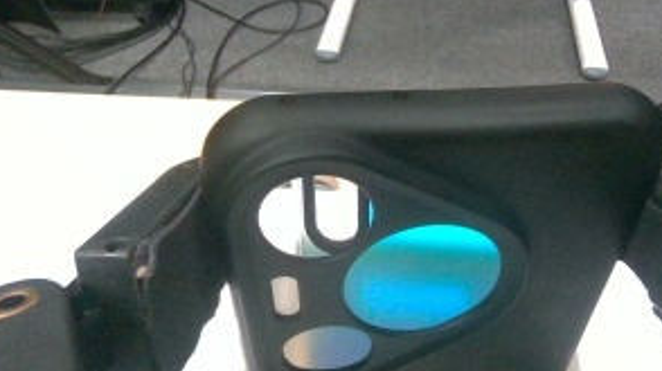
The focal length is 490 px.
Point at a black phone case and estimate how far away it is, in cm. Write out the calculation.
Location: (433, 266)
Edges: (231, 265), (622, 251)
Apparent size = sqrt((622 - 231)^2 + (265 - 251)^2) = 391 px
True size ≈ 7.0 cm
Distance from the camera = focal length * true size / apparent size = 490 * 7.0 / 391 = 8.8 cm
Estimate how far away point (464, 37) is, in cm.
149.3
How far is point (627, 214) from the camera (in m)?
0.085
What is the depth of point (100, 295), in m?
0.065
